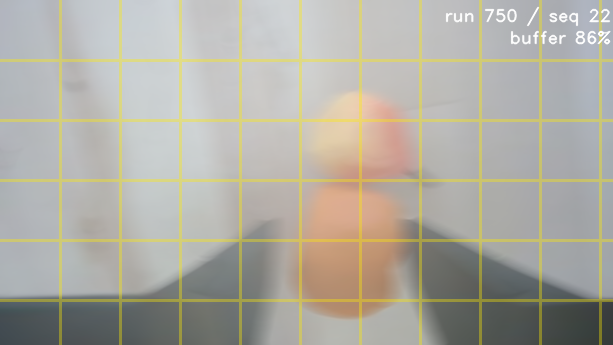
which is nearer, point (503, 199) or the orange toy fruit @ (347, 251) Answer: orange toy fruit @ (347, 251)
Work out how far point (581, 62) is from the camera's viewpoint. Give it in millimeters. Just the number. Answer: 124
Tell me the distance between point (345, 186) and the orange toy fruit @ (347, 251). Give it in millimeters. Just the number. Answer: 23
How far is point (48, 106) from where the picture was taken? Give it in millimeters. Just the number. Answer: 118
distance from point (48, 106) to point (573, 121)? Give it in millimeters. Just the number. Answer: 210
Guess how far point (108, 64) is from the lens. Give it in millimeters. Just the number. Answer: 117
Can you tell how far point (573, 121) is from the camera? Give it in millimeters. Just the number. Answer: 127
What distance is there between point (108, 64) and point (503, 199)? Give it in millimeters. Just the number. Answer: 168
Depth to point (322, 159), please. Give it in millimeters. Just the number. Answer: 106
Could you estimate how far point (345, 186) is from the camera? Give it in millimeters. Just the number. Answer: 105
